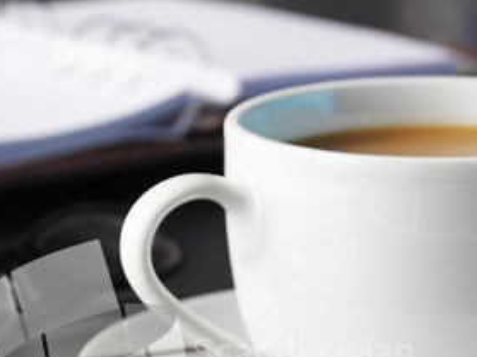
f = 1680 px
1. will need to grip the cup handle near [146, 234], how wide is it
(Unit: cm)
approx. 3.3 cm
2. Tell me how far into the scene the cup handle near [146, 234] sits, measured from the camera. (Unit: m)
approx. 0.419 m
